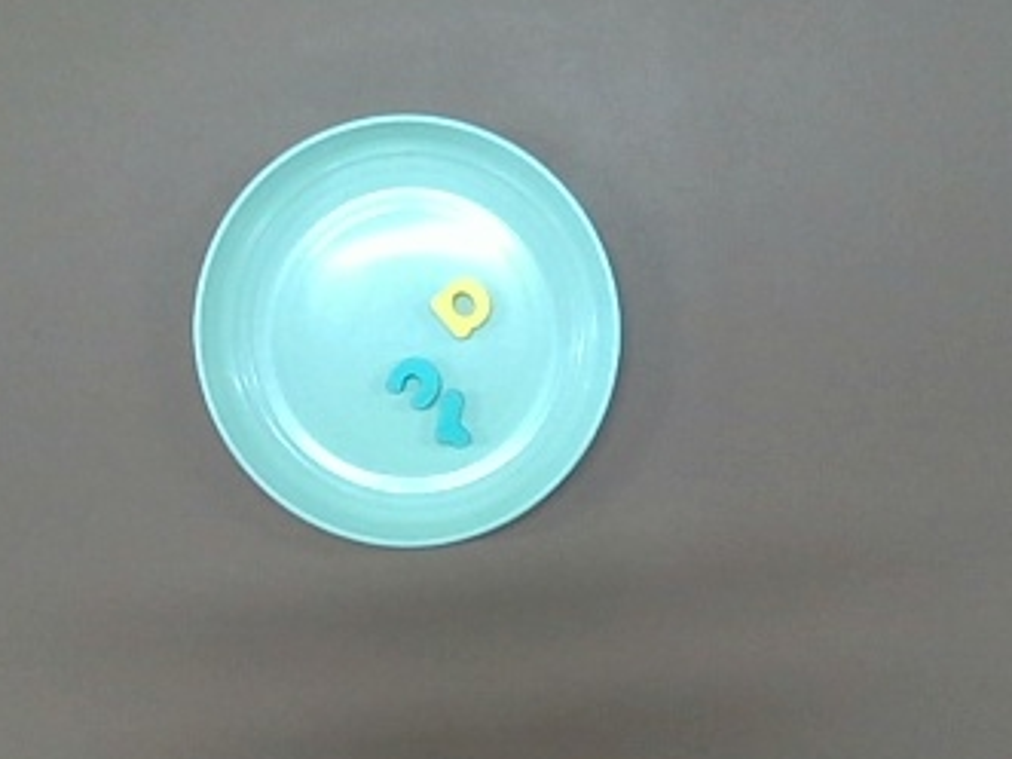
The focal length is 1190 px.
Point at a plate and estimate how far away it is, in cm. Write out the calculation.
Location: (405, 325)
Opposite edges: (406, 117), (406, 546)
Apparent size = 546 - 117 = 429 px
Physical size ≈ 19.8 cm
Distance from the camera = focal length × physical size / apparent size = 1190 × 19.8 / 429 = 54.9 cm
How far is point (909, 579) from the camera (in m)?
0.58
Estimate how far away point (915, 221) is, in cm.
55.4
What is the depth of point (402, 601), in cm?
59.6
